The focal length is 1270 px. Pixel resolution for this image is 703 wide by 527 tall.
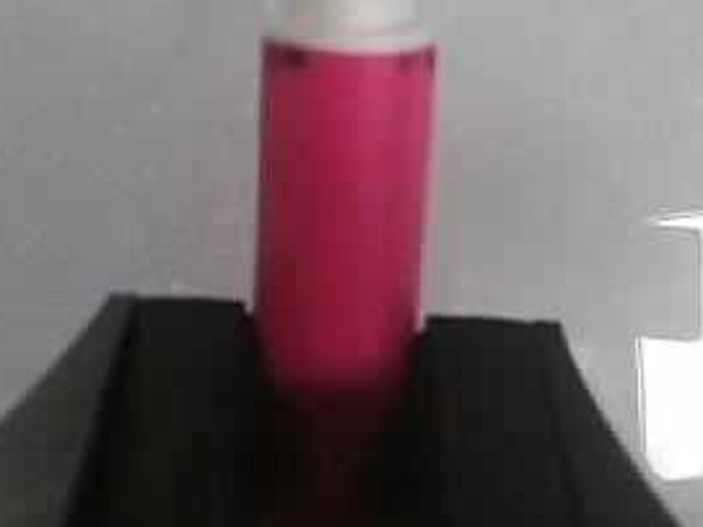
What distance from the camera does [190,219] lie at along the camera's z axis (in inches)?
5.95

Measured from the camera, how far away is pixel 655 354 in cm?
16.2

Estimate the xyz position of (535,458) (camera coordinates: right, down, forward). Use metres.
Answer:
(0.014, 0.014, 0.096)

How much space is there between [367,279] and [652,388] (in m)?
0.070

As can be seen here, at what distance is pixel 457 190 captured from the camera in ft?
0.506

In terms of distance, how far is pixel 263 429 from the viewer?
10.9cm

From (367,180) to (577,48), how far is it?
5.9 centimetres

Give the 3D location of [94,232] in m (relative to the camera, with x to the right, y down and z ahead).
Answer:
(-0.030, -0.004, 0.150)

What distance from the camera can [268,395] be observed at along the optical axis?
0.363 ft

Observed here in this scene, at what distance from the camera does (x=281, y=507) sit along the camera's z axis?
4.44 inches

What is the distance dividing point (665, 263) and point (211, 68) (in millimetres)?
61

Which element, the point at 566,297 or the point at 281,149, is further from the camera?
the point at 566,297

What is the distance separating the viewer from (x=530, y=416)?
0.101 metres

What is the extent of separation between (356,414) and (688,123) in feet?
0.224

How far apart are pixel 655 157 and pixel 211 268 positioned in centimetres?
5.6

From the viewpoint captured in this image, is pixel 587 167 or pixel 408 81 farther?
pixel 587 167

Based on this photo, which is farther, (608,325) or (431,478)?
(608,325)

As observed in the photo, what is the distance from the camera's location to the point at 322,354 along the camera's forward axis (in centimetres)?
10.8

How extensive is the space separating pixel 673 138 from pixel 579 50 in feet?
0.053

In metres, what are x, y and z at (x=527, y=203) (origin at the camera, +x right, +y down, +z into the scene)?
(0.022, -0.007, 0.156)

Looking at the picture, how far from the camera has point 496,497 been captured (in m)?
0.091
